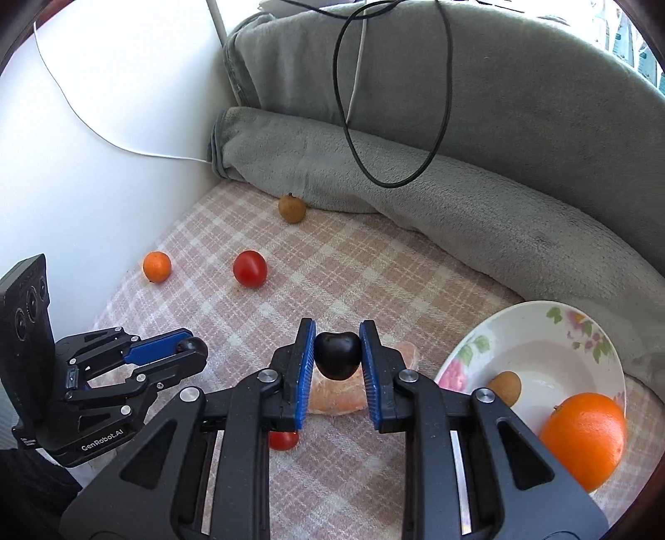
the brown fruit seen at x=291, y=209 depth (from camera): 24.9 centimeters
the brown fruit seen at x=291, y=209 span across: 3.2 centimeters
